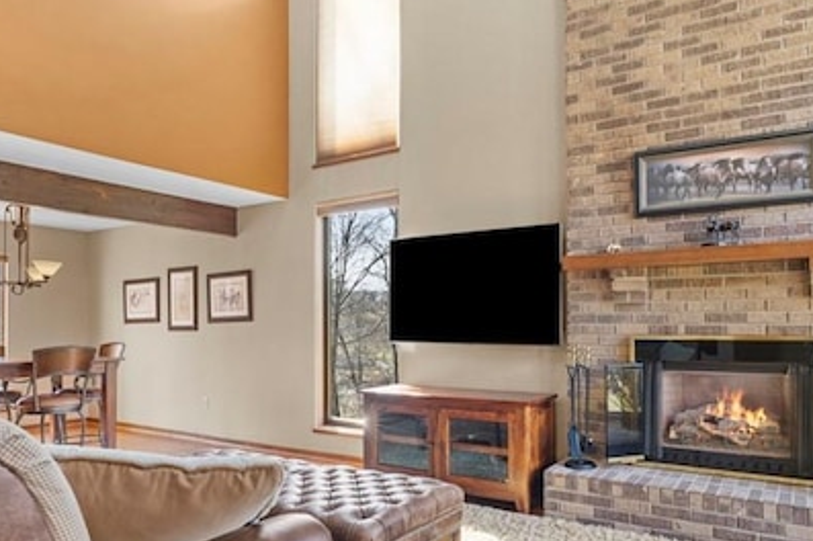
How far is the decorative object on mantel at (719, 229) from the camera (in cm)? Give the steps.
Edge pixels: (703, 229), (740, 229)
Physical size ≈ 21.1 cm
Apparent size = 740 − 703 = 37 px
Focal length ≈ 620 px
Distance from the camera = focal length × physical size ÷ apparent size = 620 × 21.1 ÷ 37 = 353.6 cm
